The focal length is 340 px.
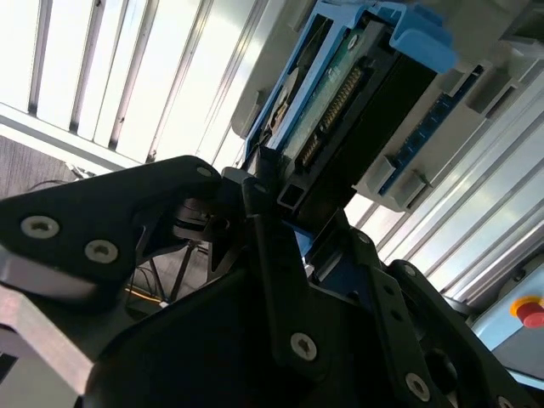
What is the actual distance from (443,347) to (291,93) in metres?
0.133

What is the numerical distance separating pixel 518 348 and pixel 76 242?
1.835ft

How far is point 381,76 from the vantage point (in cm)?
9.7

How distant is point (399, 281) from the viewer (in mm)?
114

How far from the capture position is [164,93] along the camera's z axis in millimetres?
317

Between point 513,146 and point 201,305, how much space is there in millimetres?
377

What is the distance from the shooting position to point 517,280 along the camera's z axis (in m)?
0.400

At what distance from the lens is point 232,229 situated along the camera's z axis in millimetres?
112

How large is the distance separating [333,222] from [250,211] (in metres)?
0.042

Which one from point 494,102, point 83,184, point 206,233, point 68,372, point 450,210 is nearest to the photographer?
point 68,372

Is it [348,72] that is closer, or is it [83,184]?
[83,184]

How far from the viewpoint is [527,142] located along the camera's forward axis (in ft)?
1.089

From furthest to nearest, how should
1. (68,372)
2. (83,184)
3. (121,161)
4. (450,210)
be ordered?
(450,210) > (121,161) > (83,184) > (68,372)

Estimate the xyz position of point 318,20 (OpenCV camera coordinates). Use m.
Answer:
(0.026, -0.098, 0.180)

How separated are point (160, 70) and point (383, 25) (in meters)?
0.255

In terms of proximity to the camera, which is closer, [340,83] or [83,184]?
[83,184]

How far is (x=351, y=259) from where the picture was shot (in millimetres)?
112

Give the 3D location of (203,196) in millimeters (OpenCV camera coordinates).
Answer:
(-21, -2, 104)

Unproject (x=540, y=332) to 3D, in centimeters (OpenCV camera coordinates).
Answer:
(34.4, 16.6, 42.6)

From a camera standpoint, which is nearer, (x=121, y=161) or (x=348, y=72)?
(x=348, y=72)

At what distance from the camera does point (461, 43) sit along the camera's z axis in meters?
0.155

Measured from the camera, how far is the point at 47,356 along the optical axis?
2.45 inches

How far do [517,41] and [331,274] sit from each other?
0.878 feet
